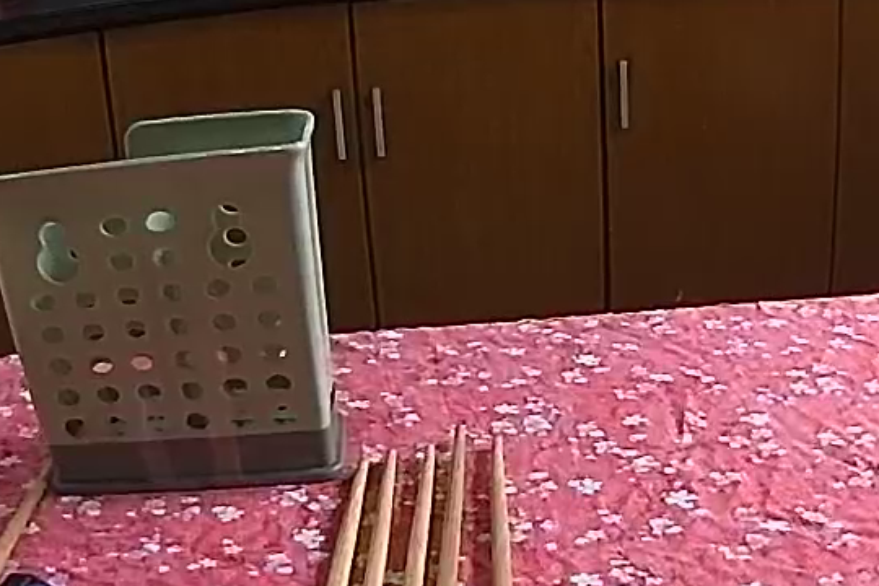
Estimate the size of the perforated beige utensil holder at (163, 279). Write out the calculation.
Physical span ~ 15.4 cm
Edges: (140, 123), (175, 486)
Span in the image = sqrt((175 - 140)**2 + (486 - 123)**2) = 365 px
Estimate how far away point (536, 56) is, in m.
1.502
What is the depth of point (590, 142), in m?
1.565
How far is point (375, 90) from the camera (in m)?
1.482
